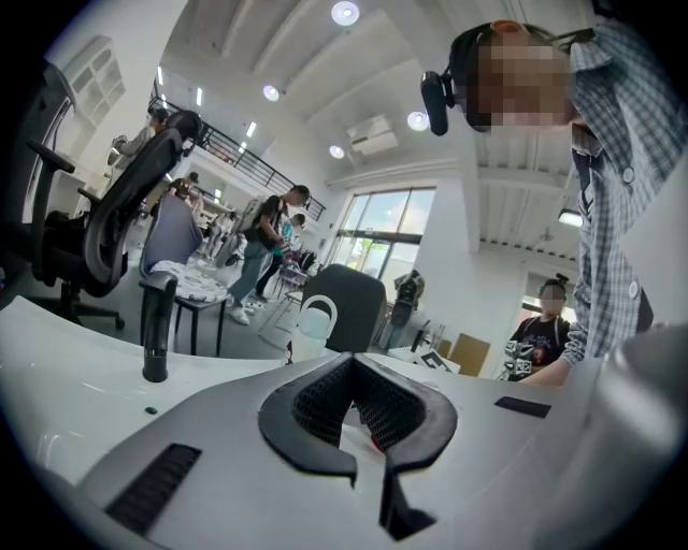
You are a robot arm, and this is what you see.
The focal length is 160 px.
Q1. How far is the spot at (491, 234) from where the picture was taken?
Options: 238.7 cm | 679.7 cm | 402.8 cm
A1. 238.7 cm

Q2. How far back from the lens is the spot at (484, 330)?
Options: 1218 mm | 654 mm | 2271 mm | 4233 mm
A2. 2271 mm

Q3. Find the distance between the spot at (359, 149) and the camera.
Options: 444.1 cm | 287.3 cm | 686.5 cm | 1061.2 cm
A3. 444.1 cm

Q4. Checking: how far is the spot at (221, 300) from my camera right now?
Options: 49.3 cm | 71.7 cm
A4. 71.7 cm

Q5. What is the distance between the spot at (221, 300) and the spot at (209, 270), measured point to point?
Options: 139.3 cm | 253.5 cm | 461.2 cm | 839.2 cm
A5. 253.5 cm

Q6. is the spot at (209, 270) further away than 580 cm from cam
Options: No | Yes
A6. No

